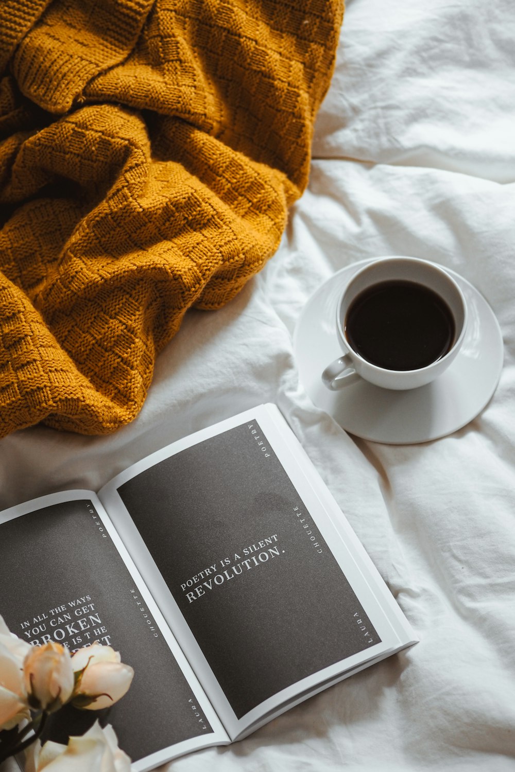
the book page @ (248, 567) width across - 13.6 centimetres.
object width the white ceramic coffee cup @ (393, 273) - 9.5 centimetres.
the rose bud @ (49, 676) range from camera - 53.6 centimetres.
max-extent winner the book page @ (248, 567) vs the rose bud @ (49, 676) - The book page.
